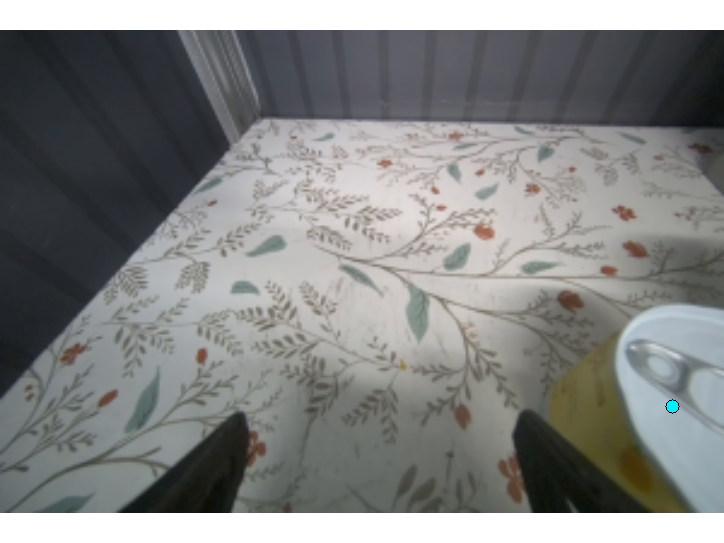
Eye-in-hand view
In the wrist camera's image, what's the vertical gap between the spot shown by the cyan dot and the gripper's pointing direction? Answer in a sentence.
In the end effector's frame, the spot shown by the cyan dot's up/down displacement from the approach line is 16 millimetres up.
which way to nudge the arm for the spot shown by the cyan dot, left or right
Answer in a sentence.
From the hand's current position, the spot shown by the cyan dot is to the right.
